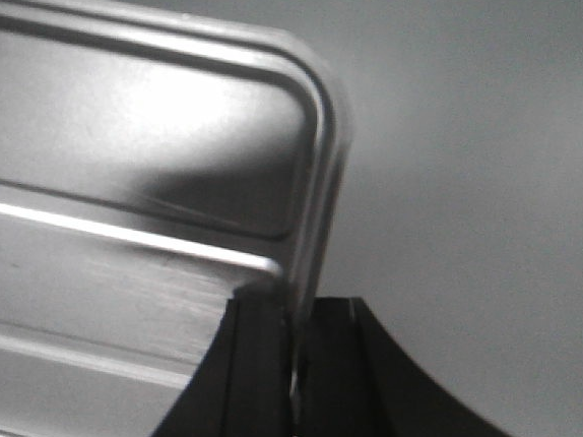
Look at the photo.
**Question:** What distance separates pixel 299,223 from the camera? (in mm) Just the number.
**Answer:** 115

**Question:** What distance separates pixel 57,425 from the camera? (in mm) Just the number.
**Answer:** 146

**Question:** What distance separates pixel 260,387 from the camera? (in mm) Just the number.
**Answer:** 83

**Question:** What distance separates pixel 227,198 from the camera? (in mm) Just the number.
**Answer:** 116

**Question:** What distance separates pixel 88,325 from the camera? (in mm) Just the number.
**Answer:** 135

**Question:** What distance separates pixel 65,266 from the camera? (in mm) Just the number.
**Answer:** 128

